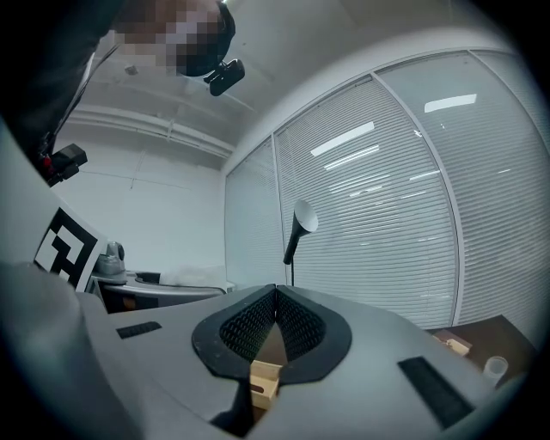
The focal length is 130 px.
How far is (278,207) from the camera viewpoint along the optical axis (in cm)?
108.0

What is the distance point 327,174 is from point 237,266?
1.333m

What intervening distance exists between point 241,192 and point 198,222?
754mm

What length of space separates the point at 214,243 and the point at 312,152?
5.331ft

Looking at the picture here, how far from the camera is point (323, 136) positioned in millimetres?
849

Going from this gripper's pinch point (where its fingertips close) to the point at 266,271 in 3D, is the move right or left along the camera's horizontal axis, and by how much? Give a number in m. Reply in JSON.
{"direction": "left", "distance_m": 0.078}

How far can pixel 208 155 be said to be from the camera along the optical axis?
2.082 meters

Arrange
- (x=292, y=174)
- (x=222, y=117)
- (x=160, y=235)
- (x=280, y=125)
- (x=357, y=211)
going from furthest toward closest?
(x=222, y=117) > (x=160, y=235) > (x=280, y=125) > (x=292, y=174) > (x=357, y=211)

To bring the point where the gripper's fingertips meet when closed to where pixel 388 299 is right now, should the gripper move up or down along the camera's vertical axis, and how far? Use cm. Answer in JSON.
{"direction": "down", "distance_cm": 35.2}

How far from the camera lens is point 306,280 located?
0.850m

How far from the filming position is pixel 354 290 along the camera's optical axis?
627 mm

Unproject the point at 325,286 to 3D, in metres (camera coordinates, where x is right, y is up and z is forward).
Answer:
(0.311, -0.414, 0.751)

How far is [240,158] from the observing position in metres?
1.690

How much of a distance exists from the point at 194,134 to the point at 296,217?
1918 mm

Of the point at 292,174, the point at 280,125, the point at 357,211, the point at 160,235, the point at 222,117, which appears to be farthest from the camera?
the point at 222,117

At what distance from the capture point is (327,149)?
823 millimetres

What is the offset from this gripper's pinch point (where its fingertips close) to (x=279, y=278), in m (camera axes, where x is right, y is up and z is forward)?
(0.034, -0.405, 0.902)

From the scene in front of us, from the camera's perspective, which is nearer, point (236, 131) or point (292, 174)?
point (292, 174)

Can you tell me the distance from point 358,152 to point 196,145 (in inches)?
81.00

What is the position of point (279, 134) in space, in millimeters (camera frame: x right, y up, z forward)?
(35, 898, 1195)

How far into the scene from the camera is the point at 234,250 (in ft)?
5.075

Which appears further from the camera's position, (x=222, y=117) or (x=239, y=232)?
(x=222, y=117)

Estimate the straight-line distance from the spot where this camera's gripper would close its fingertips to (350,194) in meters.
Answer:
0.778

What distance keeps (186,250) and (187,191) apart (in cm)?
86.8

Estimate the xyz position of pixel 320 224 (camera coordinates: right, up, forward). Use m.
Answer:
(0.292, -0.020, 0.827)

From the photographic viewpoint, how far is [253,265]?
4.129 feet

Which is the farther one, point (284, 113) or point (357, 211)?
point (284, 113)
